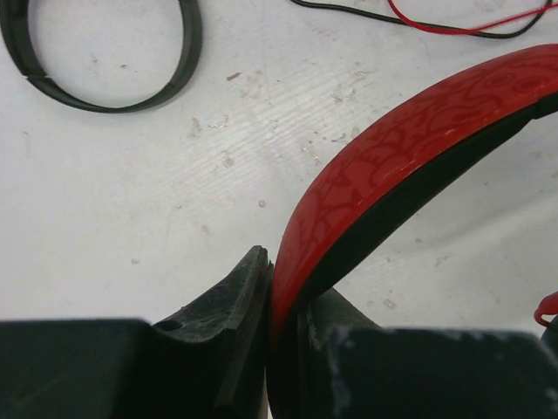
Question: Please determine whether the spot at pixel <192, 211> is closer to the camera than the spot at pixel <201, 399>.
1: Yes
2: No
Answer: 2

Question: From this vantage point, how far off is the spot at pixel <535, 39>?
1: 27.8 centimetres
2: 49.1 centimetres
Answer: 1

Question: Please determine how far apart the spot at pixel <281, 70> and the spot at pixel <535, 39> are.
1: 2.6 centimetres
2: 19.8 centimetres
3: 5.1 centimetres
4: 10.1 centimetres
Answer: 2

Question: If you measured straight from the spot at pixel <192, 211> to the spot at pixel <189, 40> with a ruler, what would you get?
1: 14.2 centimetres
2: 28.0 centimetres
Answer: 1

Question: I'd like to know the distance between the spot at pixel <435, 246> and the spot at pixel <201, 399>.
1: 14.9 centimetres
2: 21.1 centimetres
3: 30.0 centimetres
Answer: 3

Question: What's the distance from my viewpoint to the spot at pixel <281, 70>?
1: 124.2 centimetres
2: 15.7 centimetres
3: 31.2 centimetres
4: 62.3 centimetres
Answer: 3

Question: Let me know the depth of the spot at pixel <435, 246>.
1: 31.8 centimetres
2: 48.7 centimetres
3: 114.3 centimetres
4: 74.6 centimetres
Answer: 1

